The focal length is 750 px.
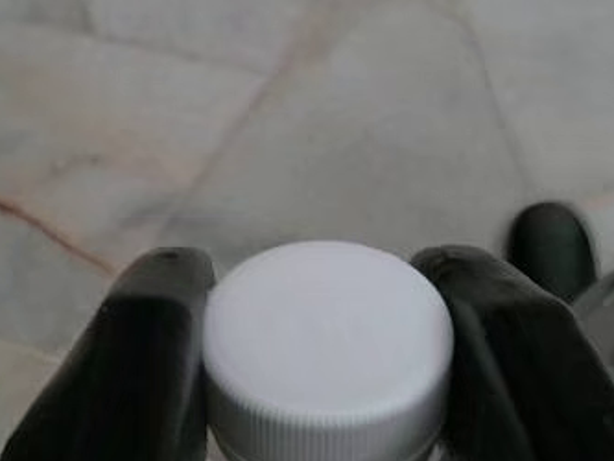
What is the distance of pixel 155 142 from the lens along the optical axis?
72.0 cm

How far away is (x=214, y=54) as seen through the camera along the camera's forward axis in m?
0.71

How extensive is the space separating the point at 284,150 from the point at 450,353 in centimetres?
61.9

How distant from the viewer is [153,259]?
9.2 centimetres

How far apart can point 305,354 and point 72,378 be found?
0.02 meters

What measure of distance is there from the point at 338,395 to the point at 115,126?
697 mm

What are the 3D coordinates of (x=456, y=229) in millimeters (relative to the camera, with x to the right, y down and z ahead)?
(127, -2, 658)

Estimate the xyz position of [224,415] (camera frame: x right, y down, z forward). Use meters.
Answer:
(-0.009, 0.019, 0.077)

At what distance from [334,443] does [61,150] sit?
0.73 meters

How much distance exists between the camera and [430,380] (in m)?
0.08

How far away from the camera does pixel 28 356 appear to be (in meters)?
0.75

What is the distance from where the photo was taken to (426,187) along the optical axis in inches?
26.22

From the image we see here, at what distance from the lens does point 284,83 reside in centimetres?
69.8

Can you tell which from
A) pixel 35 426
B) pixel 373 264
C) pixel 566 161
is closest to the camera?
pixel 35 426

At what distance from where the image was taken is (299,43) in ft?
2.29

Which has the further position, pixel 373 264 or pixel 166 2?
pixel 166 2

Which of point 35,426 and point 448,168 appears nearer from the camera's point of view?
point 35,426

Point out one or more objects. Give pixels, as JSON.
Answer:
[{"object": "clear plastic bottle", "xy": [327, 366]}]
